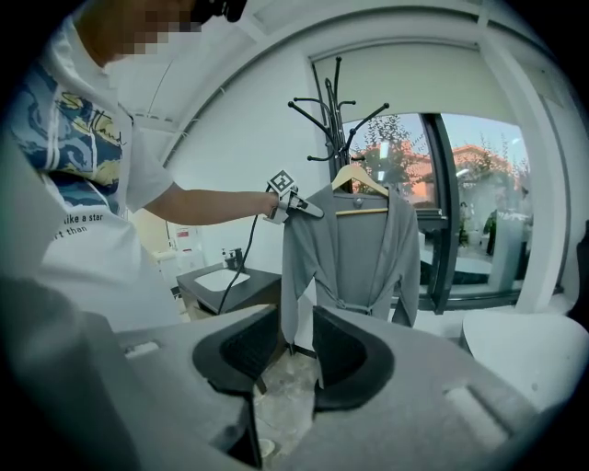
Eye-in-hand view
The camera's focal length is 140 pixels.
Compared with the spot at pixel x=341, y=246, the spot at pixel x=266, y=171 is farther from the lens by 44.9 centimetres.
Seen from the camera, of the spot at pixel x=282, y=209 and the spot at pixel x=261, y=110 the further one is the spot at pixel x=261, y=110.
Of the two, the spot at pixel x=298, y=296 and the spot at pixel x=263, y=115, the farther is the spot at pixel x=263, y=115.
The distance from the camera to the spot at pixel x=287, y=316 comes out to 45.8 centimetres.
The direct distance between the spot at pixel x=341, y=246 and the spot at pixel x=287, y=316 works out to 31.3 centimetres.
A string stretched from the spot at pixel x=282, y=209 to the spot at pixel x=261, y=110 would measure 100.7 centimetres.
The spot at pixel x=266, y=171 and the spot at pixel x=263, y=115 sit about 46.9 centimetres from each other.
